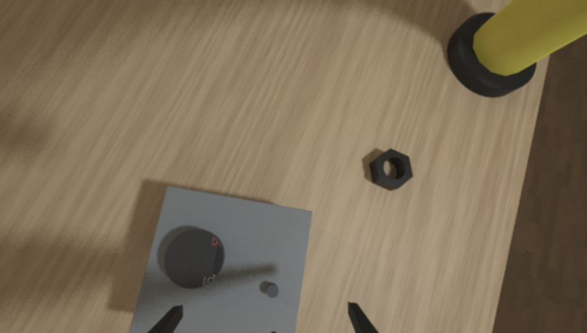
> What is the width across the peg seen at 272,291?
8 millimeters.
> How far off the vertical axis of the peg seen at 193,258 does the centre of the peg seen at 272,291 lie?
52 millimeters.
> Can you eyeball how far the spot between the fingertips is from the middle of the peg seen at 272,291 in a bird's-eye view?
6 millimeters.
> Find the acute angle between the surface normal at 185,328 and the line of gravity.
0 degrees.
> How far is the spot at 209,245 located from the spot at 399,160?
181 millimeters.
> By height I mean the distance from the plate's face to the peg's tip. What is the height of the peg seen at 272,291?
8 millimeters.
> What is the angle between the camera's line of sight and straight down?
14 degrees.
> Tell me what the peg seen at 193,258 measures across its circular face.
34 millimeters.
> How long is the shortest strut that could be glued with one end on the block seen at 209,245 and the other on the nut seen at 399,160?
75 millimeters.
